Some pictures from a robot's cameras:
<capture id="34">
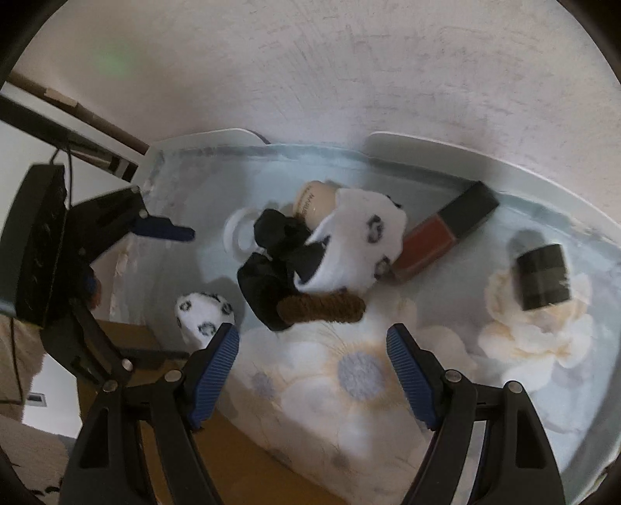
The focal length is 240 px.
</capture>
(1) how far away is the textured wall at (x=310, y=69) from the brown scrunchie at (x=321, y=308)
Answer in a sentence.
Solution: The Euclidean distance from the brown scrunchie at (x=321, y=308) to the textured wall at (x=310, y=69) measures 129 mm.
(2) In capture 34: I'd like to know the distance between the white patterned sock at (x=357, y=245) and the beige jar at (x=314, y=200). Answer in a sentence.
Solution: The beige jar at (x=314, y=200) lies at a distance from the white patterned sock at (x=357, y=245) of about 41 mm.
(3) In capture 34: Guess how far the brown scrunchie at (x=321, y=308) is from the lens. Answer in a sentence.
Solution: Seen from the camera, the brown scrunchie at (x=321, y=308) lies at a depth of 119 mm.
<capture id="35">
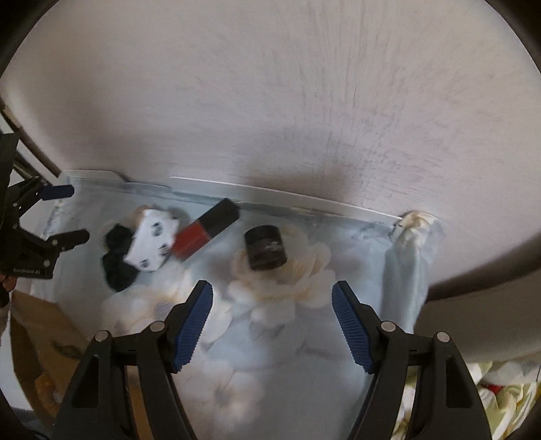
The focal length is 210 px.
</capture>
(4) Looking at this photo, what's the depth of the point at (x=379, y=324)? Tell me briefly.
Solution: The point at (x=379, y=324) is at a depth of 72 mm.
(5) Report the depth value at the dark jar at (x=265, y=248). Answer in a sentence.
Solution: Relative to the camera, the dark jar at (x=265, y=248) sits at a depth of 176 mm.
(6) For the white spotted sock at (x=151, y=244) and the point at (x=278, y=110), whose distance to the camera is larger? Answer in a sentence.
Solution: Of the two, the white spotted sock at (x=151, y=244) and the point at (x=278, y=110), the farther is the white spotted sock at (x=151, y=244).
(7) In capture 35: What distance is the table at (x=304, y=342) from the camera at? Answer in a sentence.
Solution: In camera coordinates, the table at (x=304, y=342) has a depth of 166 mm.
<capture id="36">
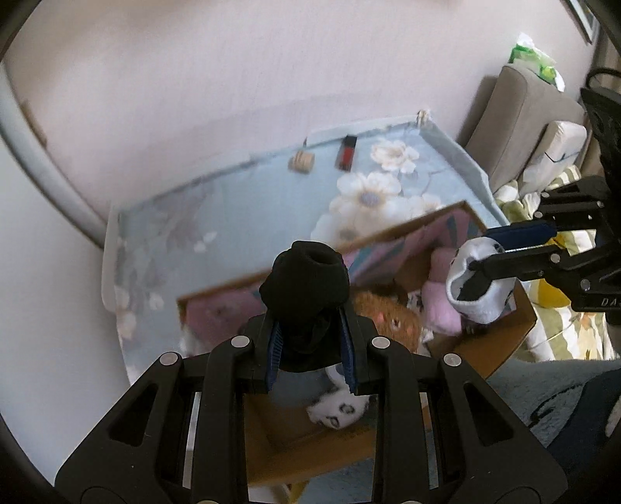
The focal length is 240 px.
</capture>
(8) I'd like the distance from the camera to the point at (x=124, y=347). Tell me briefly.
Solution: The camera depth at the point at (x=124, y=347) is 275 mm.
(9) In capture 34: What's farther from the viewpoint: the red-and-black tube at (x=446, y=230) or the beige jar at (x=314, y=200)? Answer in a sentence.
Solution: Between the beige jar at (x=314, y=200) and the red-and-black tube at (x=446, y=230), the one that lies farther from the camera is the beige jar.
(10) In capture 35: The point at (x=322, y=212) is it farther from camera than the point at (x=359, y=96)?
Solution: yes
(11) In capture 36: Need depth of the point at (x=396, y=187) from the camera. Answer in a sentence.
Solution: The point at (x=396, y=187) appears at a camera distance of 399 mm.
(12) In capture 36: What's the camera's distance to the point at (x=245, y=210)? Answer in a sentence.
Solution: The estimated depth of the point at (x=245, y=210) from the camera is 382 mm.
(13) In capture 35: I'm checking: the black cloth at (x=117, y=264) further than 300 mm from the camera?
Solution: no
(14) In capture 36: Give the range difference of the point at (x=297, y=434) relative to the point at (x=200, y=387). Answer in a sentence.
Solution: The additional distance from the camera to the point at (x=297, y=434), beyond the point at (x=200, y=387), is 147 mm.
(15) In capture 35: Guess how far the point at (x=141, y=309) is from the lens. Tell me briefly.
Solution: The point at (x=141, y=309) is at a depth of 190 mm.
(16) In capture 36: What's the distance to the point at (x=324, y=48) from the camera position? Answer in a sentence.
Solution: The distance from the camera to the point at (x=324, y=48) is 252 mm.
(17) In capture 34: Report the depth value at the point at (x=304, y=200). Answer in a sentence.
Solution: The camera is separated from the point at (x=304, y=200) by 138 mm.
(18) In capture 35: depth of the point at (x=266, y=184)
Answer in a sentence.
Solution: Looking through the camera, the point at (x=266, y=184) is about 185 mm away.
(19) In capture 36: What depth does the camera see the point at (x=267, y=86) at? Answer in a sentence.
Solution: Relative to the camera, the point at (x=267, y=86) sits at a depth of 275 mm.
